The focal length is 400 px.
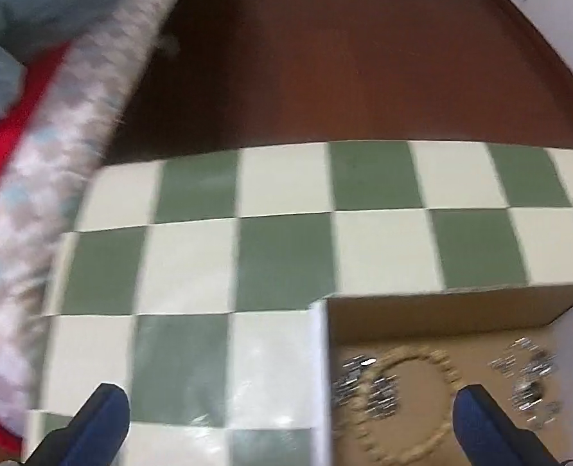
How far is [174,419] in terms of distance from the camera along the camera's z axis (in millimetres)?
234

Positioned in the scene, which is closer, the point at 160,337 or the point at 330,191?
the point at 160,337

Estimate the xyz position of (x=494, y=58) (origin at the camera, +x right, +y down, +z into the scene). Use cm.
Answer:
(71.9, -62.6, 114.5)

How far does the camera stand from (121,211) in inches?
13.00

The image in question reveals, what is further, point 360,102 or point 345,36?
point 345,36

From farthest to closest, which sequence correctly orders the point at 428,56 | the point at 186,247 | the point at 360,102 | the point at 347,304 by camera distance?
the point at 428,56 → the point at 360,102 → the point at 186,247 → the point at 347,304

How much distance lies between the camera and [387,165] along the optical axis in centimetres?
32.9

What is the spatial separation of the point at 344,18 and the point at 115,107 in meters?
1.121

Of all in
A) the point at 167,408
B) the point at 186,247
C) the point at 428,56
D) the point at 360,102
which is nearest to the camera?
the point at 167,408

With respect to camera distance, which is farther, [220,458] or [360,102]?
[360,102]

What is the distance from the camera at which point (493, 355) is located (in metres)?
0.235

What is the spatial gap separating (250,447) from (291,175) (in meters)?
0.215

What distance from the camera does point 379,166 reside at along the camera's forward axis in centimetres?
32.9

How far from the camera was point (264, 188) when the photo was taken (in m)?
0.327

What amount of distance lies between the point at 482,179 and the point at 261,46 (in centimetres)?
111.5

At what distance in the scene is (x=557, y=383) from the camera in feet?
0.707

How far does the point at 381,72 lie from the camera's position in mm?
1102

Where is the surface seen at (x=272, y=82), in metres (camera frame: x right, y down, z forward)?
(-0.041, -0.447, 1.110)

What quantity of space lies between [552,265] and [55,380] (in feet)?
1.332

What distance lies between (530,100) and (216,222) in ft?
3.843

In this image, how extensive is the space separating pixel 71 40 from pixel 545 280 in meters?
0.665

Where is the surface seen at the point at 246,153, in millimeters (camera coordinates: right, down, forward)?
(-36, -72, 350)

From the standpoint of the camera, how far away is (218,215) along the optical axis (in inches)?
12.48
